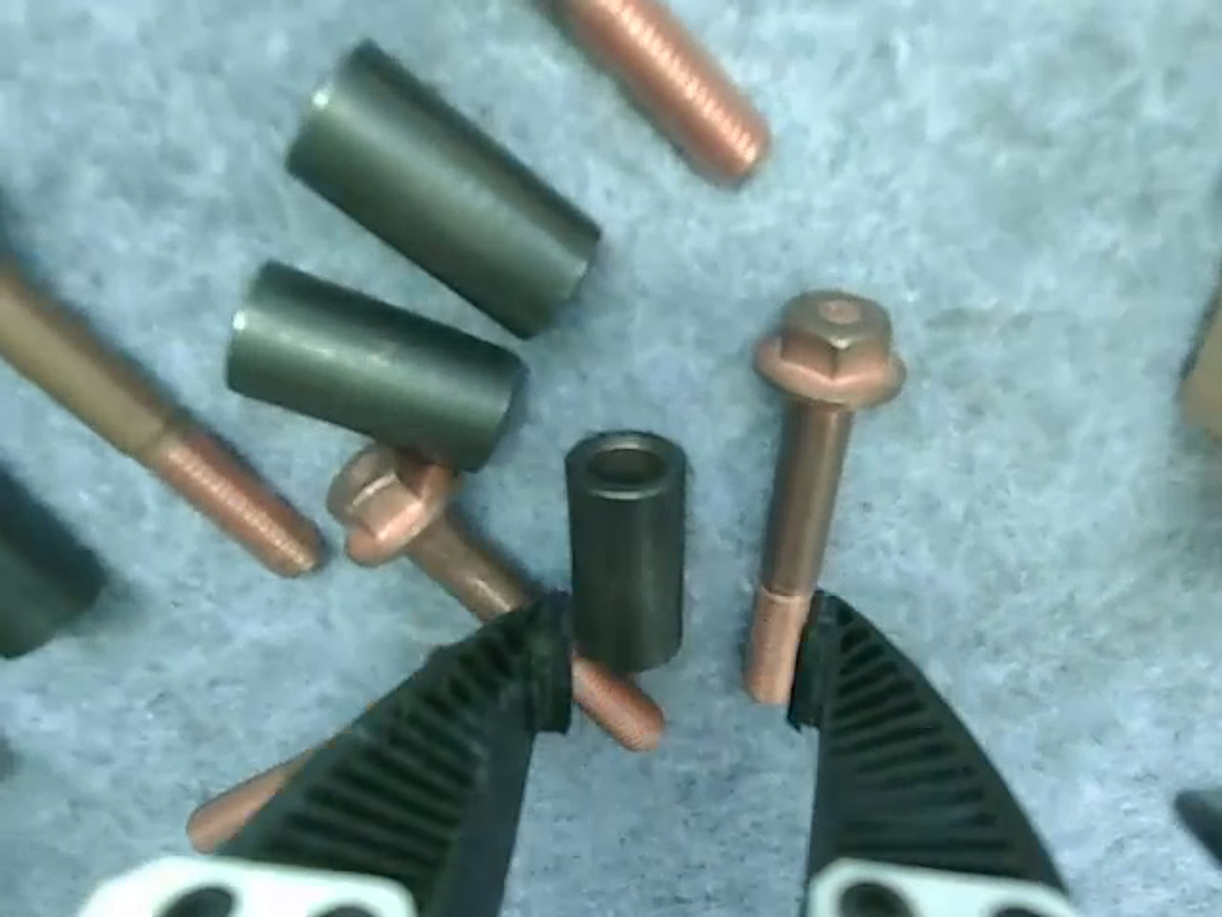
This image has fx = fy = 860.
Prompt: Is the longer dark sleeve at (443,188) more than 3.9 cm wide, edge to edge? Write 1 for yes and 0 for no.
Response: 0

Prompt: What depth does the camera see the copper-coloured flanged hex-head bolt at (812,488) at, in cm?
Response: Roughly 12.6 cm

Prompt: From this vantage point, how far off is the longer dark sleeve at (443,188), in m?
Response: Roughly 0.097 m

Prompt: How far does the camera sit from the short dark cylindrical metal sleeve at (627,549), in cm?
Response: Roughly 12.3 cm

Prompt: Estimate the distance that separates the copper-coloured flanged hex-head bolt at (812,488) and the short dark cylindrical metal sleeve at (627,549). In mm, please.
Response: Roughly 29 mm

